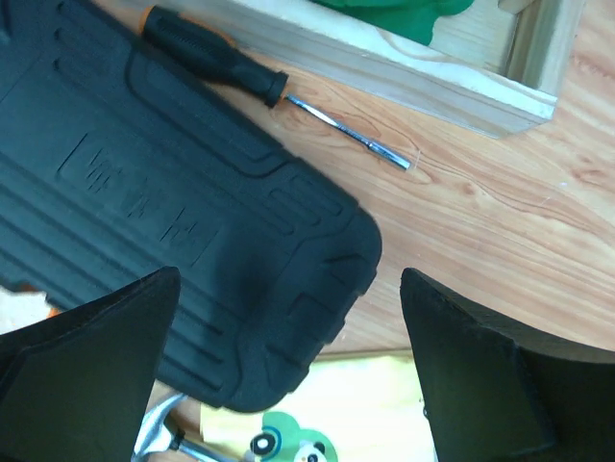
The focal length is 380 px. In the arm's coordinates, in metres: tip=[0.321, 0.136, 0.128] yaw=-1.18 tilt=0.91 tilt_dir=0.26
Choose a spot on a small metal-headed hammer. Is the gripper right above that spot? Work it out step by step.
Small metal-headed hammer: at (160, 435)
Where the gripper would land: (278, 269)
Error right in the picture: about -0.069 m
Error up in the picture: about -0.108 m
Picture right, in the arm's axes = (cos(yaw), sin(yaw)) = (cos(-1.18), sin(-1.18)) = (0.381, -0.925)
Picture up, in the arm's axes = (-sin(yaw), cos(yaw)) = (0.925, 0.381)
Move = error right * picture right + error up * picture up = -0.069 * (0.381, -0.925) + (-0.108) * (0.925, 0.381) = (-0.126, 0.023) m
Target = tip + move = (0.321, 0.136) + (-0.126, 0.023) = (0.195, 0.159) m
Length of the move = sqrt((-0.126)^2 + 0.023^2) = 0.128 m
Lined up (within 0.02 m)? 0.128 >= 0.02, so no
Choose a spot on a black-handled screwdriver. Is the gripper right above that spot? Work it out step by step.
Black-handled screwdriver: at (202, 48)
Where the gripper would land: (278, 269)
Error right in the picture: about -0.044 m
Error up in the picture: about 0.130 m
Picture right, in the arm's axes = (cos(yaw), sin(yaw)) = (cos(-1.18), sin(-1.18)) = (0.381, -0.925)
Picture up, in the arm's axes = (-sin(yaw), cos(yaw)) = (0.925, 0.381)
Move = error right * picture right + error up * picture up = -0.044 * (0.381, -0.925) + 0.130 * (0.925, 0.381) = (0.103, 0.090) m
Target = tip + move = (0.321, 0.136) + (0.103, 0.090) = (0.424, 0.226) m
Length of the move = sqrt(0.103^2 + 0.090^2) = 0.137 m
Lined up (within 0.02 m)? 0.137 >= 0.02, so no
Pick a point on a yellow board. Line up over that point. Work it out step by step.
Yellow board: at (361, 401)
Where the gripper would land: (278, 269)
Error right in the picture: about 0.063 m
Error up in the picture: about -0.097 m
Picture right, in the arm's axes = (cos(yaw), sin(yaw)) = (cos(-1.18), sin(-1.18)) = (0.381, -0.925)
Picture up, in the arm's axes = (-sin(yaw), cos(yaw)) = (0.925, 0.381)
Move = error right * picture right + error up * picture up = 0.063 * (0.381, -0.925) + (-0.097) * (0.925, 0.381) = (-0.066, -0.095) m
Target = tip + move = (0.321, 0.136) + (-0.066, -0.095) = (0.255, 0.041) m
Length of the move = sqrt((-0.066)^2 + (-0.095)^2) = 0.116 m
Lined up before the move (within 0.02 m)? 0.116 >= 0.02, so no
